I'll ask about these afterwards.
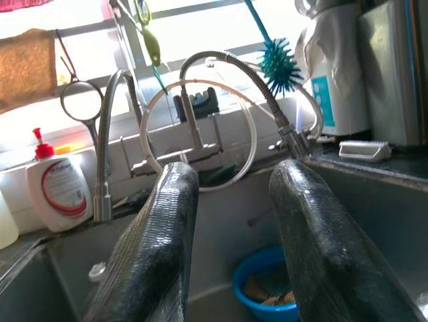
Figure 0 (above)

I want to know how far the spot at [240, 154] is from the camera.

Roughly 57.4 centimeters.

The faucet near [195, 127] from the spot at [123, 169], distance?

Roughly 16.8 centimeters.

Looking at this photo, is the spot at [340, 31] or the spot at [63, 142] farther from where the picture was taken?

The spot at [63, 142].

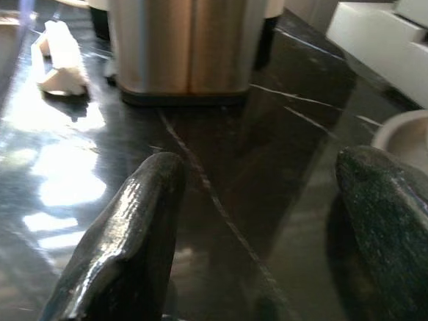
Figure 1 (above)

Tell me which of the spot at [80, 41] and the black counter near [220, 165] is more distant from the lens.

The spot at [80, 41].

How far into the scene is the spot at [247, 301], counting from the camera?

Roughly 13.5 centimeters.

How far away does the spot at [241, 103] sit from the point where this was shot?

Roughly 25.2 centimeters.

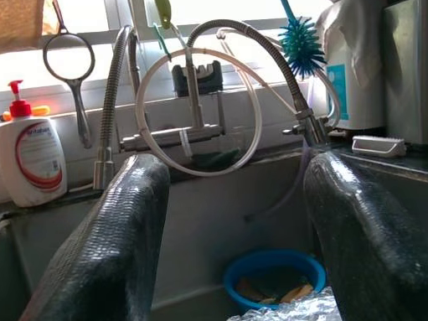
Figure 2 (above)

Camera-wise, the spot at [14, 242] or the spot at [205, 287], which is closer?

The spot at [14, 242].

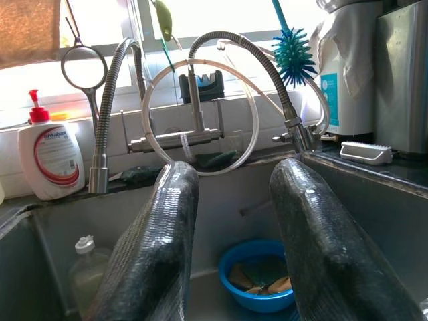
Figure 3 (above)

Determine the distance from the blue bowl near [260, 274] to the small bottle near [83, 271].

Roughly 31.6 centimeters.

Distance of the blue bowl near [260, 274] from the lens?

Roughly 50.9 centimeters.

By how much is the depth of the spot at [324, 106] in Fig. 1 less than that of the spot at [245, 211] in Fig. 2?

35.6 centimeters.

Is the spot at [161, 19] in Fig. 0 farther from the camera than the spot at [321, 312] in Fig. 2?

Yes.

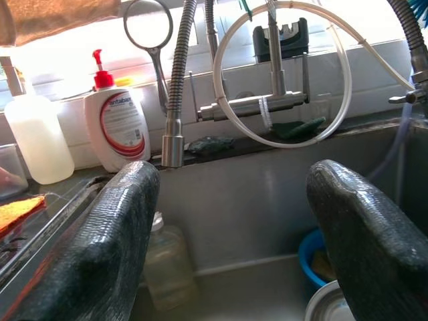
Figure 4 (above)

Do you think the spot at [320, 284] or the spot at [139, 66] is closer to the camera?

The spot at [320, 284].

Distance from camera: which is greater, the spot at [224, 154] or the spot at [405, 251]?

The spot at [224, 154].

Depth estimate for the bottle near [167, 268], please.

Roughly 41.4 centimeters.

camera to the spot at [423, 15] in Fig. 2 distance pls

Roughly 47.4 centimeters.

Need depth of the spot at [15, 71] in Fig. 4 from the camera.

Roughly 39.5 centimeters.

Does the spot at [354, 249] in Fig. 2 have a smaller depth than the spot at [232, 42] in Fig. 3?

Yes.

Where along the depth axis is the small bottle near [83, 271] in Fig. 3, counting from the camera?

Roughly 43.2 centimeters.

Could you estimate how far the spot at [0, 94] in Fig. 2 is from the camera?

Roughly 58.7 centimeters.

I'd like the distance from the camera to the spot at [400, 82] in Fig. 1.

Roughly 33.2 centimeters.

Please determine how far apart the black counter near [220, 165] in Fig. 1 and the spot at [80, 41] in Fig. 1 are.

Roughly 19.7 centimeters.

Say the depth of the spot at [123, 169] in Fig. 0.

Roughly 53.4 centimeters.

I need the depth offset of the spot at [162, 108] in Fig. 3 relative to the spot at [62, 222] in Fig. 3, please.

Roughly 7.5 centimeters.

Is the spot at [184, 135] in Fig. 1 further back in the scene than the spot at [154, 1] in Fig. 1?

Yes.

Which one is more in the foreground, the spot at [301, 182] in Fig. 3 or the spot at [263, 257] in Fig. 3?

The spot at [301, 182] in Fig. 3.

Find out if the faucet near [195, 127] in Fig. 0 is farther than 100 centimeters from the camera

No.

